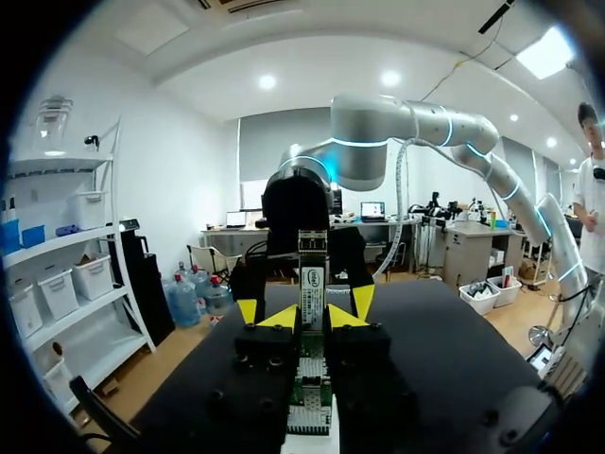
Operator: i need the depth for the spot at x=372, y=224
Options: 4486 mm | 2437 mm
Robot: 2437 mm
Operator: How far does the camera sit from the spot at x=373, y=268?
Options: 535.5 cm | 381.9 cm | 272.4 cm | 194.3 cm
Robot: 272.4 cm
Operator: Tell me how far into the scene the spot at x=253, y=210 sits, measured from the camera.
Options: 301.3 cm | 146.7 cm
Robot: 301.3 cm
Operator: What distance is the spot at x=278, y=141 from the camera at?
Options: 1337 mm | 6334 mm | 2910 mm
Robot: 2910 mm
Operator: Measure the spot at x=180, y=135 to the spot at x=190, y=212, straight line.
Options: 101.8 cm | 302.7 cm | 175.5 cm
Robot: 101.8 cm
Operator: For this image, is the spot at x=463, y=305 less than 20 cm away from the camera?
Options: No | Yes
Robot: No
